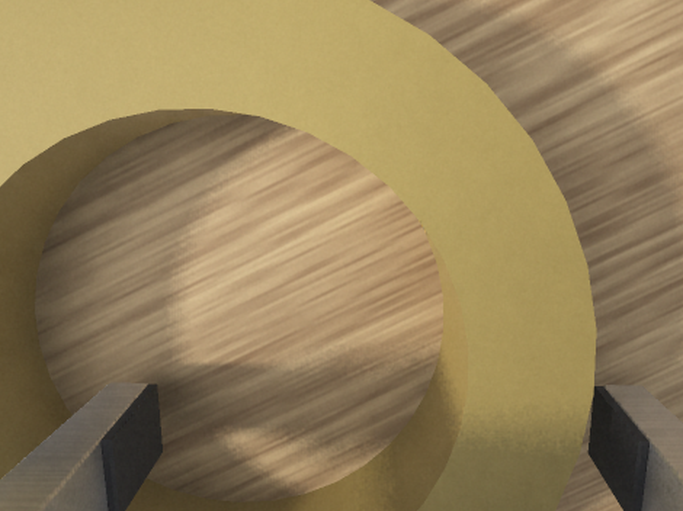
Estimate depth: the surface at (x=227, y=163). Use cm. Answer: 10 cm.
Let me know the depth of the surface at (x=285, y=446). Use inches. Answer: 4 in.
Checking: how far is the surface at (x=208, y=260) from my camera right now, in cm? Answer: 10 cm.
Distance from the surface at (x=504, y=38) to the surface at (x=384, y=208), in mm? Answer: 37 mm.
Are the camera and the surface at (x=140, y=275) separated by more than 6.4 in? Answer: Nope.
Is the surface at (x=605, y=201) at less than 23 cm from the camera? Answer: Yep.
